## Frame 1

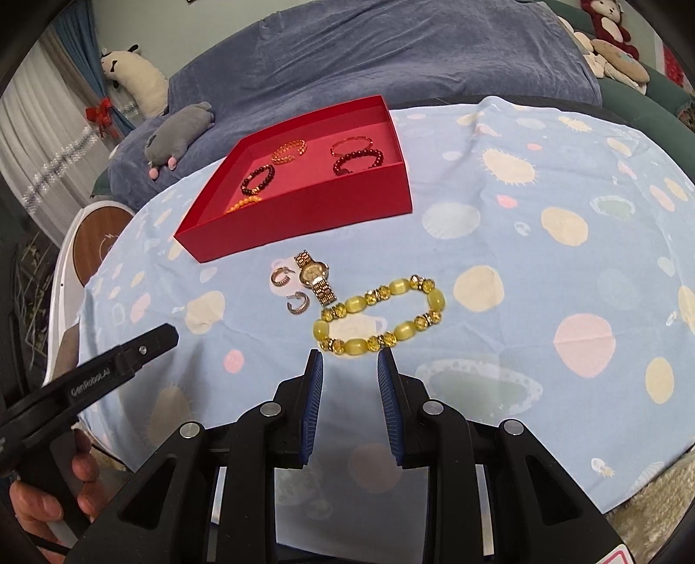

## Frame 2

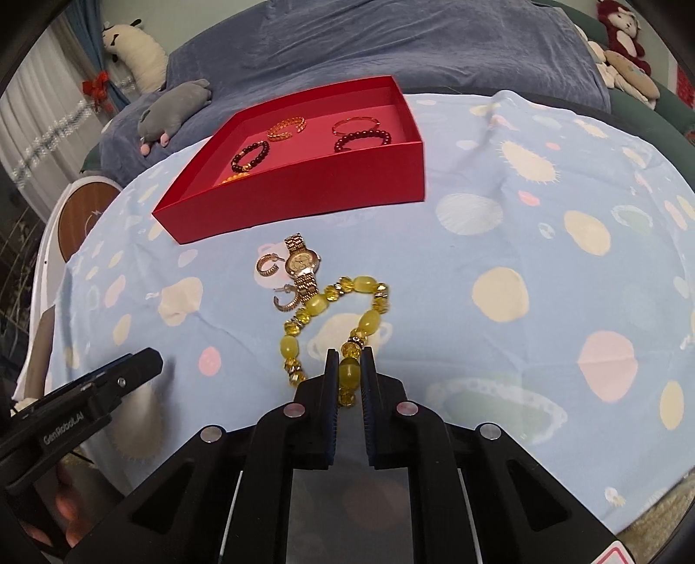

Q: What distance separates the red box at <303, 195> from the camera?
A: The camera is 18.7 cm from the red box at <303, 195>.
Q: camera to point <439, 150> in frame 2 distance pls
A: 22.6 cm.
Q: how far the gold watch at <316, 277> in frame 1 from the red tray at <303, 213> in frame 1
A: Close to 6.1 cm.
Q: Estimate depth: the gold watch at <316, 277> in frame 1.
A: Roughly 20.3 cm.
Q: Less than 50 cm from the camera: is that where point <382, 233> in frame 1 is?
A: Yep.
